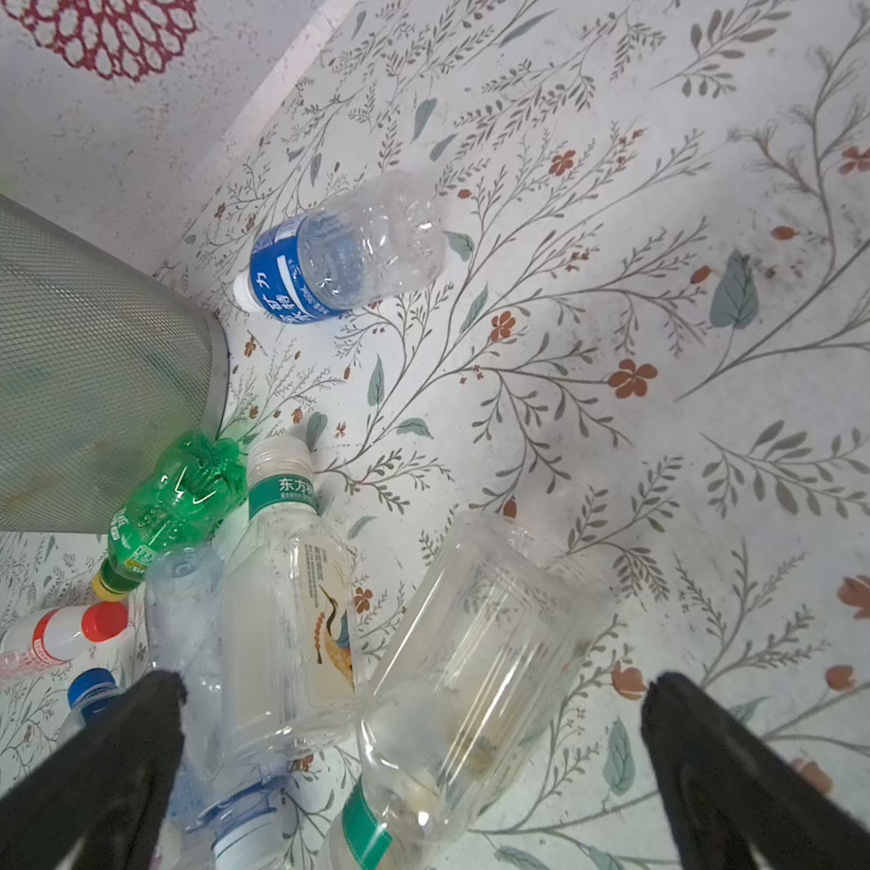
Input: How far must I translate sideways so my jaws align with the red cap at (106, 618)? Give it in mm.
Output: 272 to the left
Input: How far must I translate sideways so my jaws align with the green bottle at (193, 491)? Give it in mm.
Output: 161 to the left
Input: Advance the TCP 350 millimetres along its approach direction: would it remain short of the green bottle at (193, 491)? Yes or no?
Output: No
Input: How far forward, along the gripper's axis, is the red cap at (106, 618) from the tips of the jaws? Give it in mm.
Output: 243
